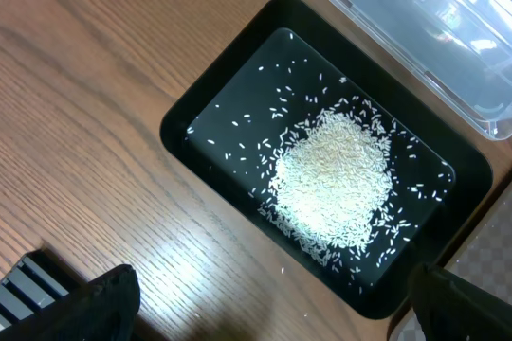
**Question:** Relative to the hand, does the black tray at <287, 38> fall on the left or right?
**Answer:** Right

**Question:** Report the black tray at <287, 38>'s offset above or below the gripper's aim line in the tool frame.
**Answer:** 5.6 centimeters up

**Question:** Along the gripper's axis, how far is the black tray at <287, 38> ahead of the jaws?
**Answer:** About 28.2 centimeters

